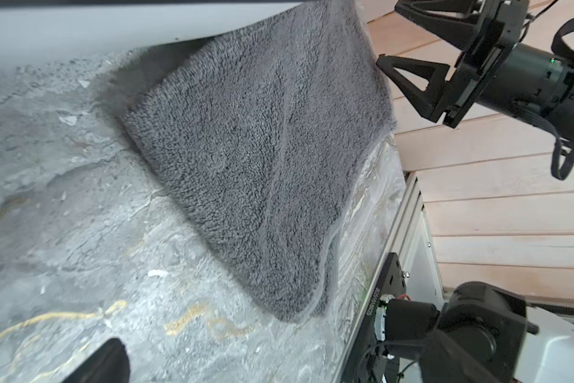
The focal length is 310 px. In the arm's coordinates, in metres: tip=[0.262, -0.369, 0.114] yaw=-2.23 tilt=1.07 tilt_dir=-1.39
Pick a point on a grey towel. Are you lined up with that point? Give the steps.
Grey towel: pixel (256, 131)
Going straight down, the gripper lands at: (113, 316)
Error right in the image ≈ 0.077 m
Error up in the image ≈ 0.106 m
Image right, in the arm's axes = (cos(yaw), sin(yaw)) = (cos(-2.23), sin(-2.23)) = (-0.612, -0.790)
Image up, in the arm's axes = (-sin(yaw), cos(yaw)) = (0.790, -0.612)
Move = error right · image right + error up · image up = 0.077 · (-0.612, -0.790) + 0.106 · (0.790, -0.612) = (0.037, -0.126) m
Goal = tip + move = (0.262, -0.369) + (0.037, -0.126) = (0.299, -0.495) m
Length of the move = √(0.037² + (-0.126)²) = 0.131 m
Lined up (within 0.02 m)? 0.131 ≥ 0.02, so no
